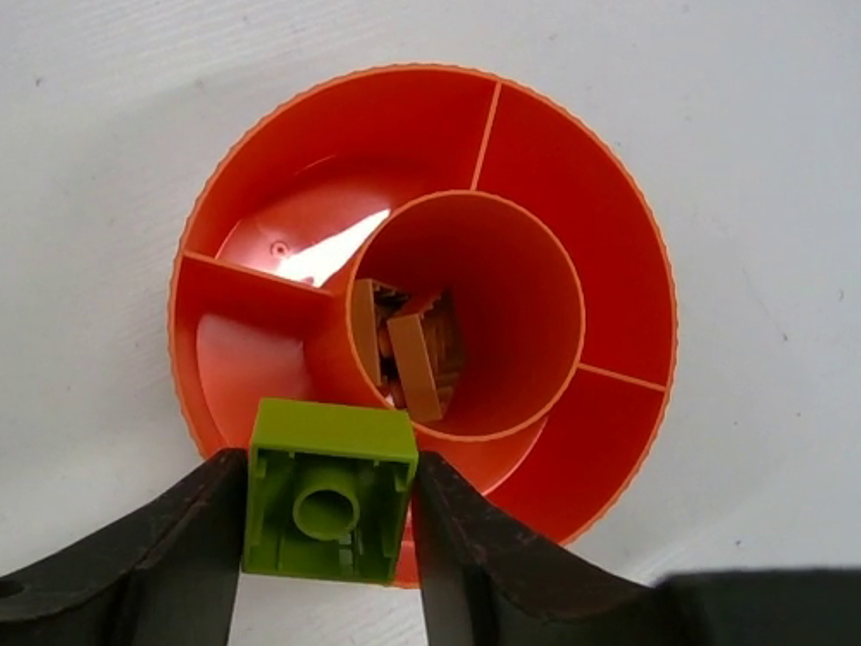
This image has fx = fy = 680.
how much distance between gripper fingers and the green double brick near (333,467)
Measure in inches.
Looks like 0.4 in.
